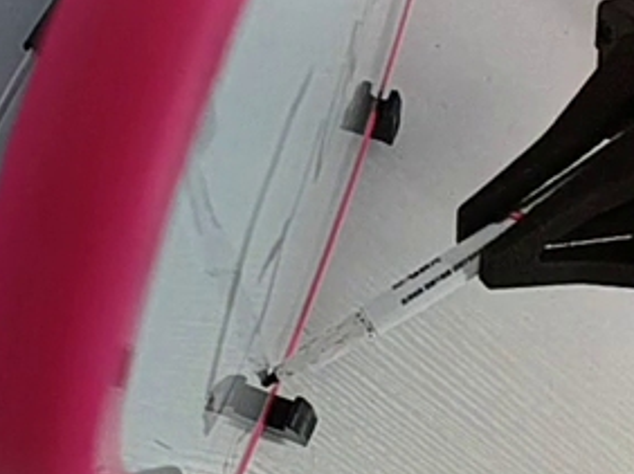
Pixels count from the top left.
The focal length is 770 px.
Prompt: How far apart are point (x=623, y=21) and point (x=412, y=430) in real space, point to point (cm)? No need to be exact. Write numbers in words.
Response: twenty centimetres

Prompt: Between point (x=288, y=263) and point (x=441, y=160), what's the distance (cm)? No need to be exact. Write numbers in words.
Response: eleven centimetres

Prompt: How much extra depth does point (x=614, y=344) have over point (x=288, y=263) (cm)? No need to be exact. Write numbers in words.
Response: nine centimetres

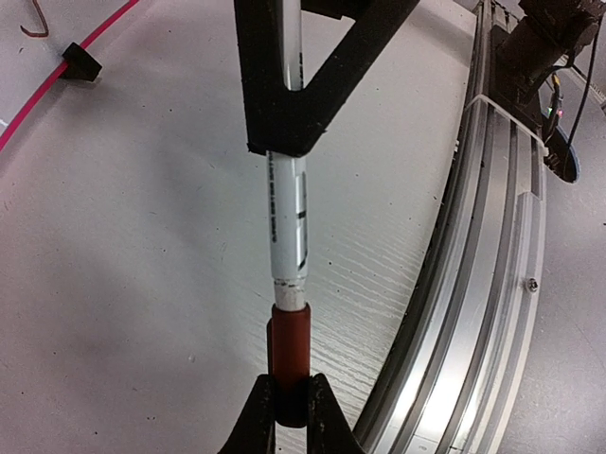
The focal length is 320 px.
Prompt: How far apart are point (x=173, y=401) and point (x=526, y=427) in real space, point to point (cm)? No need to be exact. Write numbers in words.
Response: twenty-three centimetres

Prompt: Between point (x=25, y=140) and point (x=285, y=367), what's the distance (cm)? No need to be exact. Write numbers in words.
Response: twenty-three centimetres

